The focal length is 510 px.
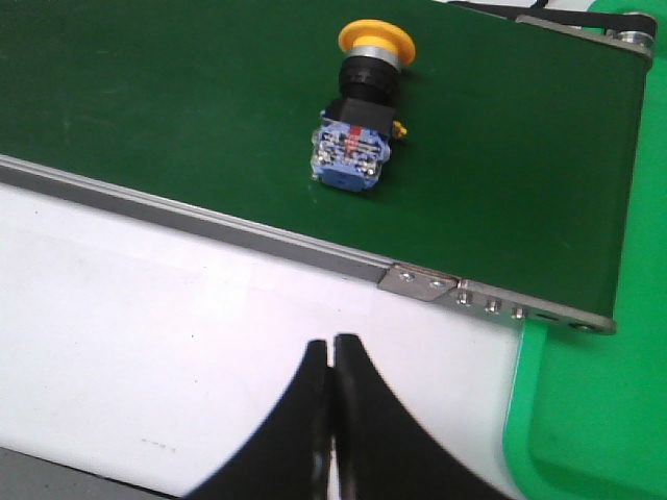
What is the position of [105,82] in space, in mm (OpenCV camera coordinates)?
(-114, -79, 263)

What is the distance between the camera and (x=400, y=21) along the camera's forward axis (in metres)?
0.280

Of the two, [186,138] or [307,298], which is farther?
[307,298]

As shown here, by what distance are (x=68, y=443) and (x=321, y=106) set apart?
23.2cm

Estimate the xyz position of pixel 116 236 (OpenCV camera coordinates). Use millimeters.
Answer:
(-131, -1, 316)

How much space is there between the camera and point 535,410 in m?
0.303

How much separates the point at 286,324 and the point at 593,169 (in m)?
0.190

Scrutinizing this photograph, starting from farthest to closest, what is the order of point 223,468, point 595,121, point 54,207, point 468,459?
point 54,207 > point 468,459 > point 595,121 > point 223,468

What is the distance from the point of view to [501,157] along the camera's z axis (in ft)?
0.874

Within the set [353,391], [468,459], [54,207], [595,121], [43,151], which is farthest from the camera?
[54,207]

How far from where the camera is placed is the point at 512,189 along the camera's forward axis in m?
0.263

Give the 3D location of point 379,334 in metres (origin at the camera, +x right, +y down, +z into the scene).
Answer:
(0.030, 0.059, 0.311)

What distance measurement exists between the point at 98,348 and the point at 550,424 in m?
0.267

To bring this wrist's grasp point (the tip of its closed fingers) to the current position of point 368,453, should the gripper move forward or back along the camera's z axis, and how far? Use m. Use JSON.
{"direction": "back", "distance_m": 0.046}

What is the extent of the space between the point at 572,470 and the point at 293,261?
0.201 m

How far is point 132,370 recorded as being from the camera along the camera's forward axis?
29.9 centimetres

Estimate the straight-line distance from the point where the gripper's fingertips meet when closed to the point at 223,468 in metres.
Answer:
0.052

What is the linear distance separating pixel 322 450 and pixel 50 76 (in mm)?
261

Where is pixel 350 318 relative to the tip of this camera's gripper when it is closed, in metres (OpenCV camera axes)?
(0.010, 0.017, 0.196)

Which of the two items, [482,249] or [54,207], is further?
[54,207]

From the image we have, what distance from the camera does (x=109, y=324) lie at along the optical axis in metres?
0.304

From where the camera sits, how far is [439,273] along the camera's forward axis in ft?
0.829

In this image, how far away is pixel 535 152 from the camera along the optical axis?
0.268 meters

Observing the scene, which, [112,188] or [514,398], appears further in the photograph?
[514,398]

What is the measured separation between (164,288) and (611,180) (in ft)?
0.840

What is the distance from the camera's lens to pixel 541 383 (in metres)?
0.307

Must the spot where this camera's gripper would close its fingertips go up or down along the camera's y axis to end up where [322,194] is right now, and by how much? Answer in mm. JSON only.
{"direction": "up", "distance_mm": 54}
